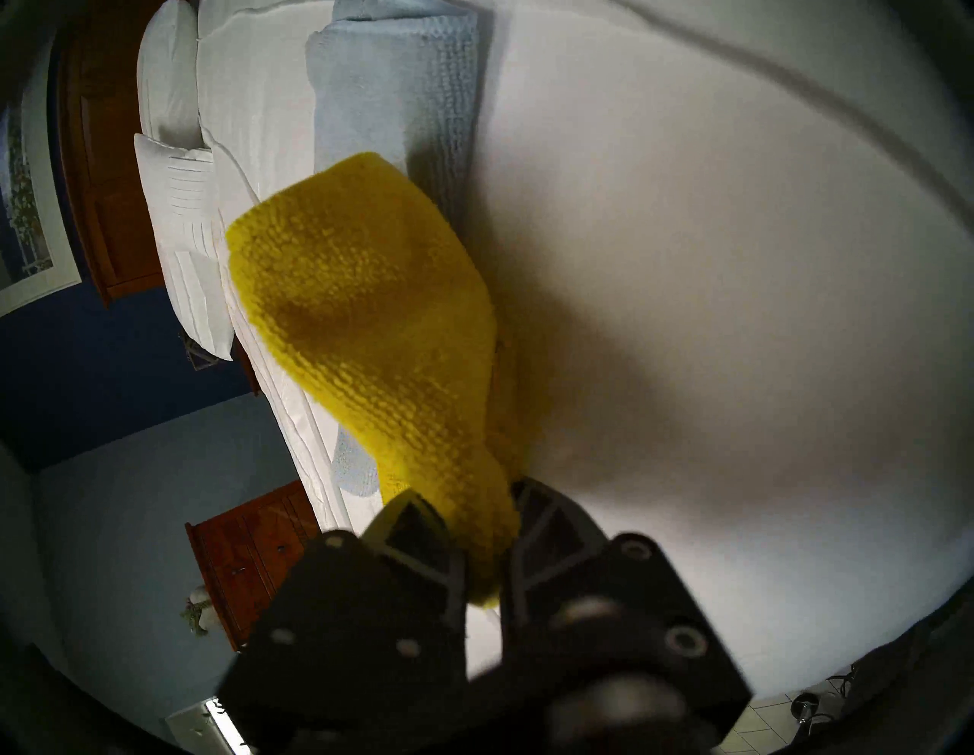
> What length does the yellow towel at (363, 295) have?
[a] 9.4 centimeters
[b] 4.8 centimeters
[c] 6.7 centimeters
a
> check: width of the yellow towel at (363, 295) < 10 centimeters?
[a] No
[b] Yes
b
